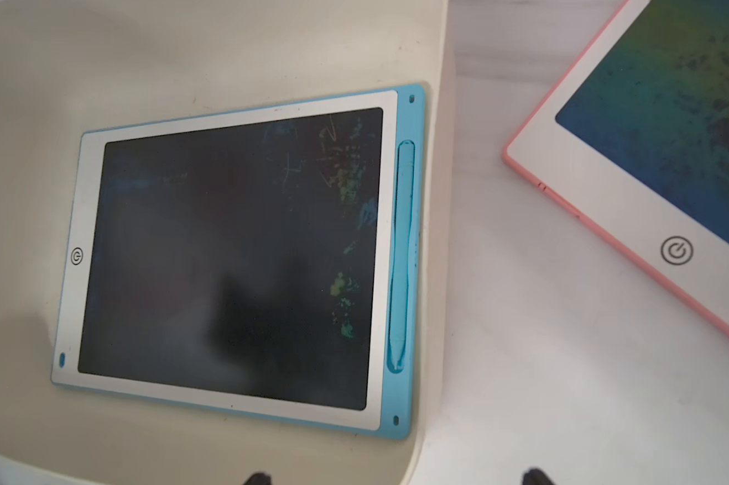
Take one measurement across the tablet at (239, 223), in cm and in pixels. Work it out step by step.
Real span: about 17.7 cm
Edge pixels: (231, 410), (244, 111)
Span in pixels = sqrt((244 - 231)^2 + (410 - 111)^2) = 299 px
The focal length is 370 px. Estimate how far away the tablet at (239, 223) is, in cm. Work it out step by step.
Distance = focal length * real span / span in pixels = 370 * 17.7 / 299 = 21.9 cm
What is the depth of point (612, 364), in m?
0.180
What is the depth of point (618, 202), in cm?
18.3
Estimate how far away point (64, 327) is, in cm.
27.4
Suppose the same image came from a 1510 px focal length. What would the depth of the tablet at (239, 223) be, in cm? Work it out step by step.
Distance = focal length * real span / span in pixels = 1510 * 17.7 / 299 = 89.4 cm
